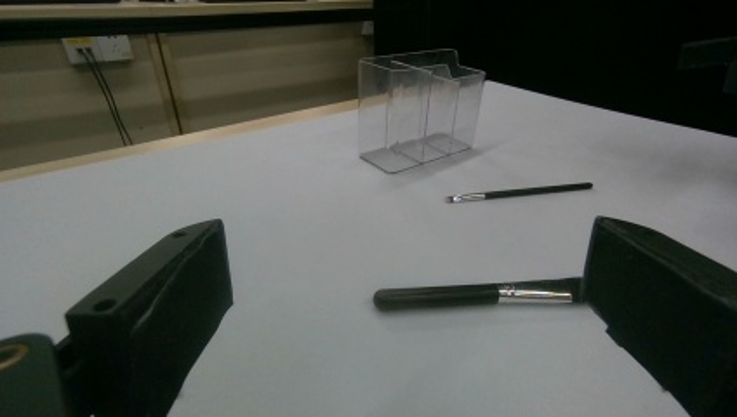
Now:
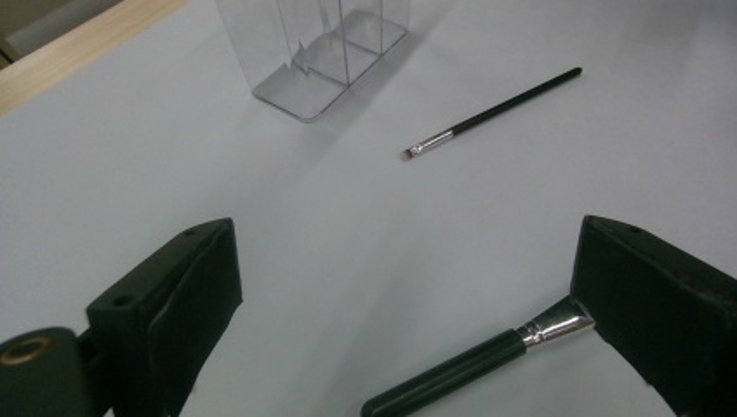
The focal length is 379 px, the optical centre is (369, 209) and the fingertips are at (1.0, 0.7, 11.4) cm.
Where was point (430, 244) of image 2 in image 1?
[449, 242]
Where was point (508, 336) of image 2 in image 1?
[488, 286]
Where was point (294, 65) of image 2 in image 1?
[390, 148]
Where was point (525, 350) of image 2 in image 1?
[498, 298]
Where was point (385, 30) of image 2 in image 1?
[453, 143]
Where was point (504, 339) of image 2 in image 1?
[483, 287]
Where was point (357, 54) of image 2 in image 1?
[432, 151]
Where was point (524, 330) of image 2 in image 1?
[501, 286]
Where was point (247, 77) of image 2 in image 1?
[359, 148]
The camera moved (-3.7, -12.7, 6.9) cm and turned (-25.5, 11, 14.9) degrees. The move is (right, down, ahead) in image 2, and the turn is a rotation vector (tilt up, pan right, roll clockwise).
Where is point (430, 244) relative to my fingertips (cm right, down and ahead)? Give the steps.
In image 1: (449, 242)
Lens distortion: small
Without the rotation = (449, 242) rotated by (25.5, -11, -14.9) degrees = (361, 56)
Parallax in y = 56 - 244 = -188 px
Pixels from centre = 56 - 209 = -153 px
Depth = (focal length * move down - pixels from centre * move ahead) / parallax = (379 * (-12.7) - (-153) * 6.9) / (-188) = (-4813.3 - (-1055.7)) / (-188) = -3757.6 / (-188) = 20.0 cm
Right of the camera = (x - centre x) * depth / focal length = (430 - 369) * 20.0 / 379 = 3.2 cm
Down from the camera = (y - centre y) * depth / focal length = (244 - 209) * 20.0 / 379 = 1.8 cm
Offset = (right, down, depth) - fingertips = (3.2, 1.8, 20.0) - (1.0, 0.7, 11.4) = (2.2, 1.1, 8.6) cm
Is that point where the fingertips would close? no
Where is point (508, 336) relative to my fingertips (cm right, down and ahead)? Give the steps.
In image 1: (488, 286)
Lens distortion: small
Without the rotation = (488, 286) rotated by (25.5, -11, -14.9) degrees = (407, 92)
Parallax in y = 92 - 336 = -244 px
Pixels from centre = 92 - 209 = -117 px
Depth = (focal length * move down - pixels from centre * move ahead) / parallax = (379 * (-12.7) - (-117) * 6.9) / (-244) = (-4813.3 - (-807.3)) / (-244) = -4006 / (-244) = 16.4 cm
Right of the camera = (x - centre x) * depth / focal length = (508 - 369) * 16.4 / 379 = 6.0 cm
Down from the camera = (y - centre y) * depth / focal length = (336 - 209) * 16.4 / 379 = 5.5 cm
Offset = (right, down, depth) - fingertips = (6.0, 5.5, 16.4) - (1.0, 0.7, 11.4) = (5.0, 4.8, 5.0) cm
Is that point where the fingertips would close? no
